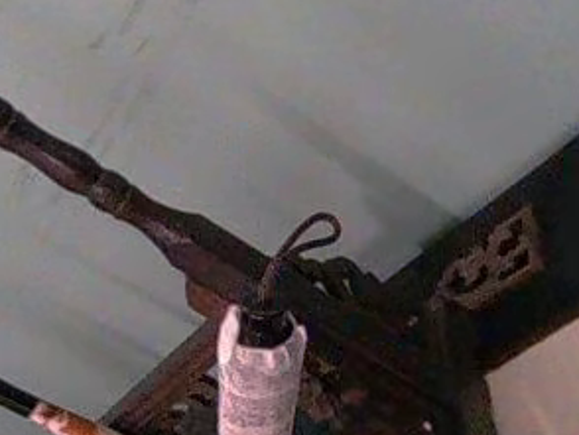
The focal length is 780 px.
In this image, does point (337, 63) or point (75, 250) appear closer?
point (337, 63)

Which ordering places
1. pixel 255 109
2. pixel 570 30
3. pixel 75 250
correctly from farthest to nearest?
pixel 75 250 → pixel 255 109 → pixel 570 30

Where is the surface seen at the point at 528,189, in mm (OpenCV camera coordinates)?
(103, -12, 348)

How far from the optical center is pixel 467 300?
0.334 m

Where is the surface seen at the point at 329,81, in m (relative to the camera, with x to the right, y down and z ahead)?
(0.017, -0.059, 0.338)

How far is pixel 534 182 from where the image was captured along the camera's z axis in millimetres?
349

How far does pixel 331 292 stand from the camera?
28.2 cm

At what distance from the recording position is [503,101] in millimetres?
339

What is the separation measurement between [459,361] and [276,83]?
0.138 meters

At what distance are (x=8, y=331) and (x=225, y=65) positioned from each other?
0.798ft

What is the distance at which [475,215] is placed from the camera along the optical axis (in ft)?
1.220

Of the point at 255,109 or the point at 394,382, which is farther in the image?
the point at 255,109

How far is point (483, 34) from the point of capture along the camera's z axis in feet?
1.046

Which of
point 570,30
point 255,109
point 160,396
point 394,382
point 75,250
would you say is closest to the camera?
point 394,382

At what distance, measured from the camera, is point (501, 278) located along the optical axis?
32.7cm

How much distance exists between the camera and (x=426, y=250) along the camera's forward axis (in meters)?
0.394

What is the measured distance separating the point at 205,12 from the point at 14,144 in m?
0.125

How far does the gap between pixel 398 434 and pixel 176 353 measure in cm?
8.3

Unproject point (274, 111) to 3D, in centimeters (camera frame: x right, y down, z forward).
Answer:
(-0.7, -4.8, 35.0)

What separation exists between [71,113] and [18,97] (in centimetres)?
2.6

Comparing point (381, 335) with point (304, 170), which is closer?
point (381, 335)

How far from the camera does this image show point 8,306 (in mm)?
455

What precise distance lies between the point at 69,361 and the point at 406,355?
0.910 ft
